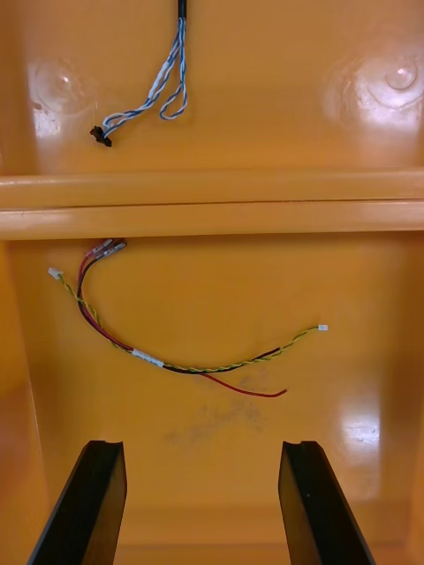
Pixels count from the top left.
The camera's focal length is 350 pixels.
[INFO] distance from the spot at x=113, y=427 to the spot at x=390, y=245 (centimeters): 24.3
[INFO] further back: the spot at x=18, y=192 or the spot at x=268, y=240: spot at x=268, y=240
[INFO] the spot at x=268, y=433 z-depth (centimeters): 27.0
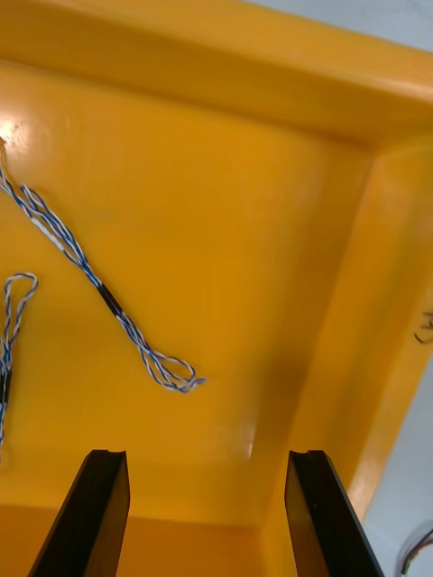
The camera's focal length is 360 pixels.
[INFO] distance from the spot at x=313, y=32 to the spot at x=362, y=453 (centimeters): 17.2
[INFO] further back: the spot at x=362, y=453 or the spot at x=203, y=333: spot at x=203, y=333
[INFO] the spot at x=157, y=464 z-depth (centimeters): 23.6
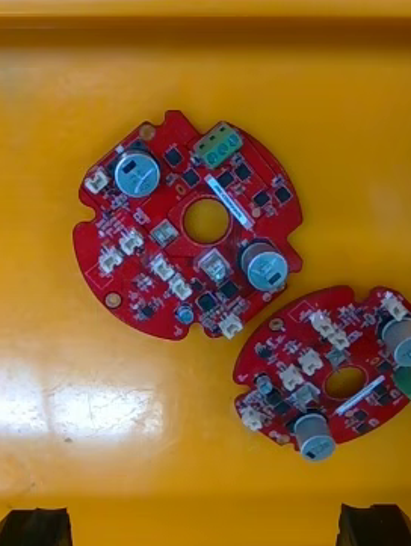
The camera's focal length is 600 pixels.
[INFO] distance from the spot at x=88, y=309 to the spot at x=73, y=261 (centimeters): 2.3
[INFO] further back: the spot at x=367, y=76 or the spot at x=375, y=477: spot at x=375, y=477
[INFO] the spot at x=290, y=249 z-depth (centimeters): 24.8
